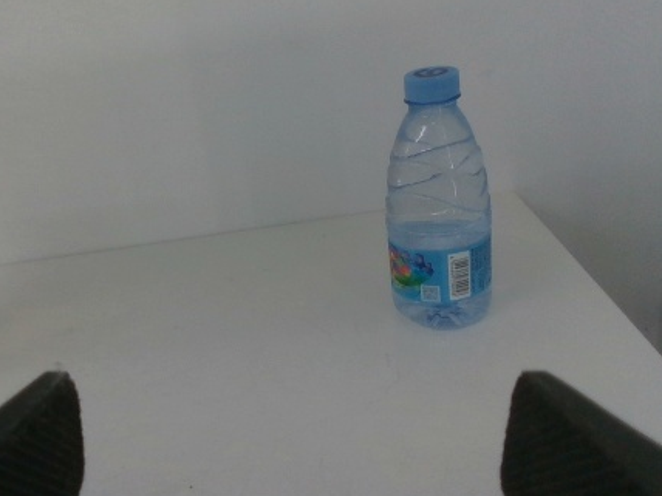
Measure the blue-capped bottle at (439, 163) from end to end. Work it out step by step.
Physical span ≈ 16.3 cm
Opposite edges: (439, 67), (439, 328)
Span in pixels = 328 - 67 = 261 px
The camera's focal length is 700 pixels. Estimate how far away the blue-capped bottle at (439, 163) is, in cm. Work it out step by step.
Depth = focal length × physical span / span in pixels = 700 × 16.3 / 261 = 43.7 cm
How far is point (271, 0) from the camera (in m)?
0.560
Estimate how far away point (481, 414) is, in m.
0.382
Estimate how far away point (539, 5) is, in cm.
56.1
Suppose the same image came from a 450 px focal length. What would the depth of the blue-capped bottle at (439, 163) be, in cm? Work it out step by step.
Depth = focal length × physical span / span in pixels = 450 × 16.3 / 261 = 28.1 cm
